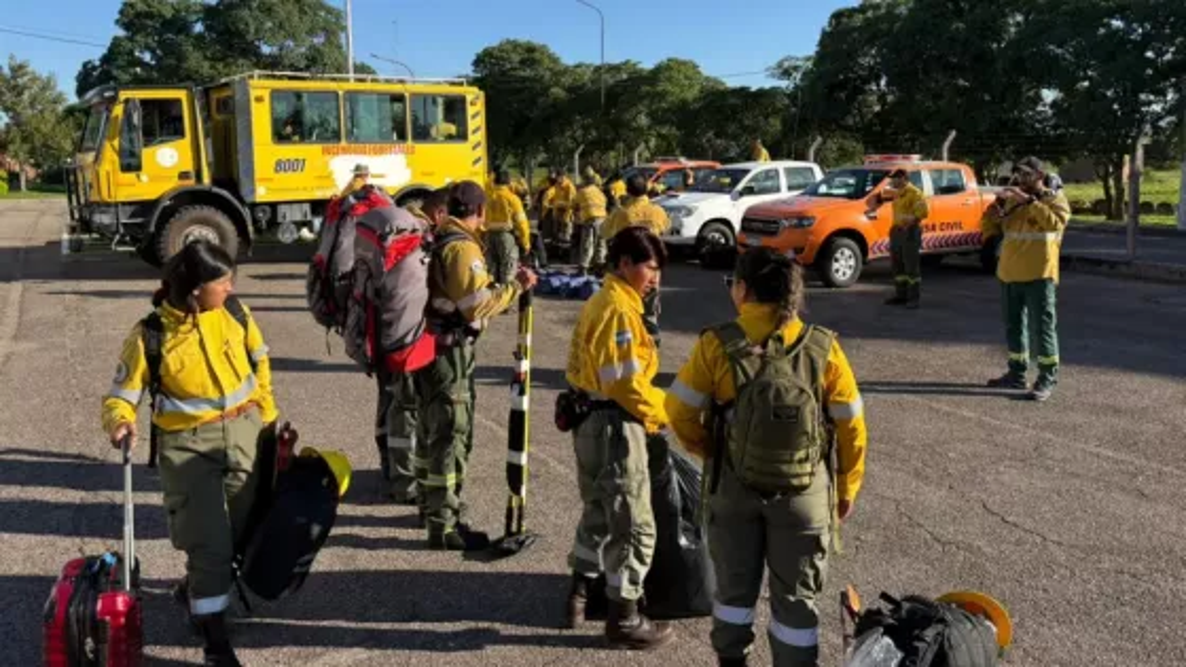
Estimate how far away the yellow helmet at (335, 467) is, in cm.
392.0
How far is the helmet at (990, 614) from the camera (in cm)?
314.6
